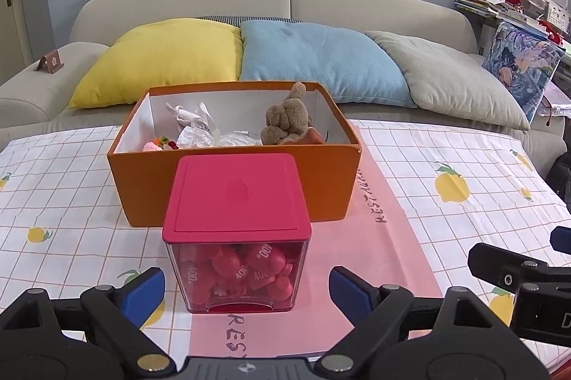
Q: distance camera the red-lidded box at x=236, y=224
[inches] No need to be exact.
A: It's about 10 inches away.
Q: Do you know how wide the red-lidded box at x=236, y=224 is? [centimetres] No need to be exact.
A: The red-lidded box at x=236, y=224: about 12 centimetres.
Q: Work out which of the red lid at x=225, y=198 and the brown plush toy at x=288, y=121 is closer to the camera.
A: Closer: the red lid
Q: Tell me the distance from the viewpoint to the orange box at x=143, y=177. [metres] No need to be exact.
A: That's 0.35 metres.
